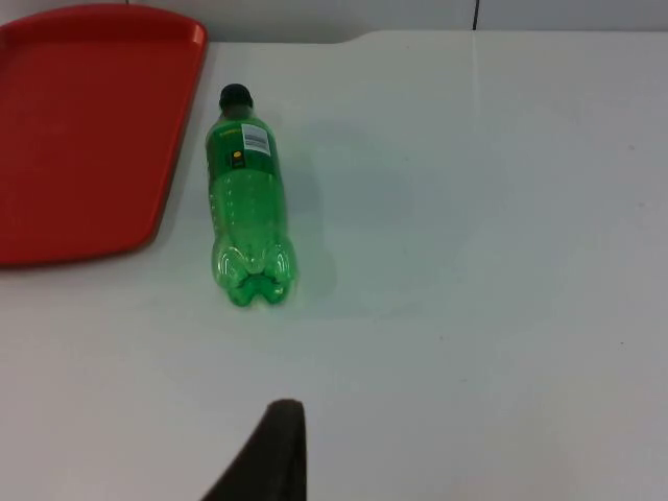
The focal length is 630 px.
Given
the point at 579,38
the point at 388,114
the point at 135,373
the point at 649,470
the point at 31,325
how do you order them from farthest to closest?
the point at 579,38 > the point at 388,114 > the point at 31,325 > the point at 135,373 > the point at 649,470

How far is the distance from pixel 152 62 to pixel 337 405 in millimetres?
463

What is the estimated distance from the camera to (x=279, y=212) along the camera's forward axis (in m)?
0.498

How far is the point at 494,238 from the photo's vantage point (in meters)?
0.518

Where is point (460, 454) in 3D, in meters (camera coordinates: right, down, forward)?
(0.080, 0.117, 0.403)

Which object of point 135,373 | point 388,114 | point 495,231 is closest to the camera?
point 135,373

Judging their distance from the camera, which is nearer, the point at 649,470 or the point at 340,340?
the point at 649,470

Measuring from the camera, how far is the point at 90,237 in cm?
53.2

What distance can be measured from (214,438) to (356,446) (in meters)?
0.092

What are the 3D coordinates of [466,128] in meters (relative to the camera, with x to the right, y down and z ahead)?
(0.127, -0.133, 0.609)

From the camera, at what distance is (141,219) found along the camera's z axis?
543 millimetres

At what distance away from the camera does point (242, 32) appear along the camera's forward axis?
73.5 cm

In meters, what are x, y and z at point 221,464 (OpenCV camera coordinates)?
(-0.070, 0.124, 0.405)

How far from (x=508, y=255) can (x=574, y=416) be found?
141 millimetres

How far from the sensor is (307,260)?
0.512m

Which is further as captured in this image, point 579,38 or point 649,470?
point 579,38

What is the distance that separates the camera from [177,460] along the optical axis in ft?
1.338

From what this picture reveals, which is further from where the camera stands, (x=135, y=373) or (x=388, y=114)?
(x=388, y=114)

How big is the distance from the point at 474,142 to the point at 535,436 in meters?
0.293

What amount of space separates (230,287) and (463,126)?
0.287 meters

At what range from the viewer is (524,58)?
680mm

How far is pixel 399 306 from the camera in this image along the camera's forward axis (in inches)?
18.85

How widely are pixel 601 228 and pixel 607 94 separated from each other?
0.187m
